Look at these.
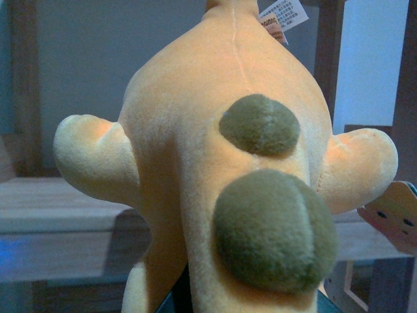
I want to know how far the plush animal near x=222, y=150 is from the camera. That's 64 mm.
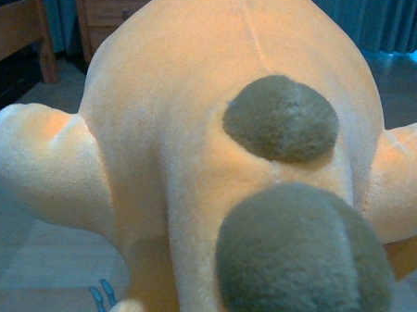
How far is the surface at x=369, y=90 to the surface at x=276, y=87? roughly 72 mm
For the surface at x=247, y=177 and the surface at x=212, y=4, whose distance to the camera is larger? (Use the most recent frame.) The farther one is the surface at x=212, y=4.
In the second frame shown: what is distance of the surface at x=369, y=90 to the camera Roughly 121 mm from the viewpoint.
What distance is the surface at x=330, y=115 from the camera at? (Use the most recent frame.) Roughly 63 mm from the viewpoint.
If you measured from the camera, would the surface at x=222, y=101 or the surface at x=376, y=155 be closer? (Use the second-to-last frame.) That would be the surface at x=222, y=101.
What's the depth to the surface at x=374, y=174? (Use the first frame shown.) 128 mm, roughly.
